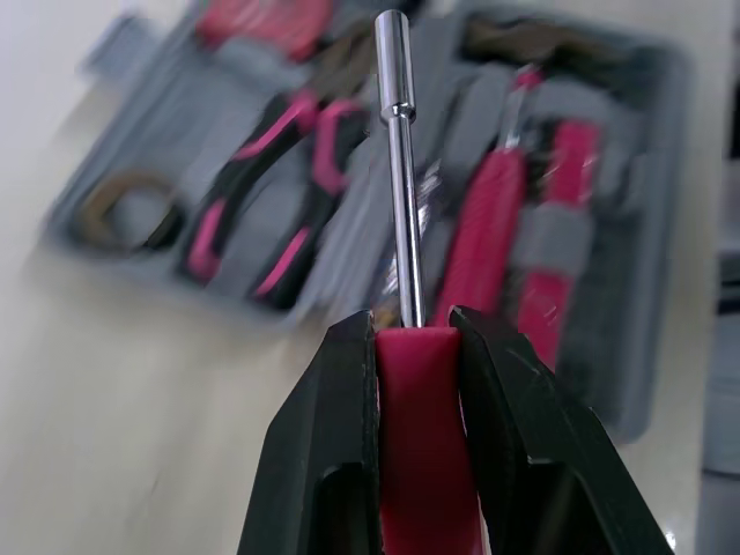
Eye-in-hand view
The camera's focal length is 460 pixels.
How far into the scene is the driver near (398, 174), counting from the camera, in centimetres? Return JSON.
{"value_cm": 10.6}
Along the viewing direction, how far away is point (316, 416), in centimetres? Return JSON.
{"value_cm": 6.4}
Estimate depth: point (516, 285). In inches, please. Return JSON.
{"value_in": 7.0}
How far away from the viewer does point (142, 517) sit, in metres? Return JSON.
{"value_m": 0.160}
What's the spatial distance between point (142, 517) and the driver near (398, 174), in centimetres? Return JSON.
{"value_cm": 15.1}
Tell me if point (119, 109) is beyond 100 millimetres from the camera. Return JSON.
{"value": true}
